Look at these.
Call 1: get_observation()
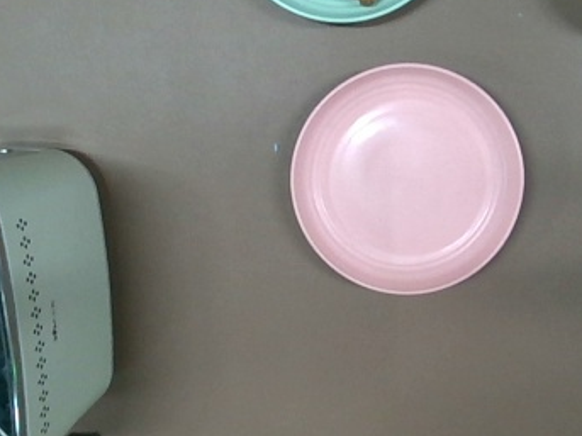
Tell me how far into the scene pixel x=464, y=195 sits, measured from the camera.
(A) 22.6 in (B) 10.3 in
A
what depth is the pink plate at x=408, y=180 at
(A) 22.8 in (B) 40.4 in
A
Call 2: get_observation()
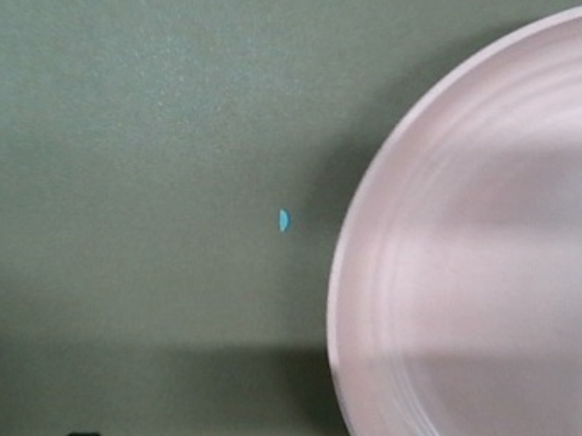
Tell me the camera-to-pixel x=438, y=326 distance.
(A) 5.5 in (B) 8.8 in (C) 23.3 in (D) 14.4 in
B
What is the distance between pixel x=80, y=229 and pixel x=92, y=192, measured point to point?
0.6 in
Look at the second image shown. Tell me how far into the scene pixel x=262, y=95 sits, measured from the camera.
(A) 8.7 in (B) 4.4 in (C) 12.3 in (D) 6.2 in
A
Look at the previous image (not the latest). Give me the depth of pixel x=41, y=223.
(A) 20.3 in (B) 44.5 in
A
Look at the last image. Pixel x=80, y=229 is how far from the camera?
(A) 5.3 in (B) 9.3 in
B
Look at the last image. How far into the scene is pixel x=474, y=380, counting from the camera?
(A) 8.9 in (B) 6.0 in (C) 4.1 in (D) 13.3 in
A
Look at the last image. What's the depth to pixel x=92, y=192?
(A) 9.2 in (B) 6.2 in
A
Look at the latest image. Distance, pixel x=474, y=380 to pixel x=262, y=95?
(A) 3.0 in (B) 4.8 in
B
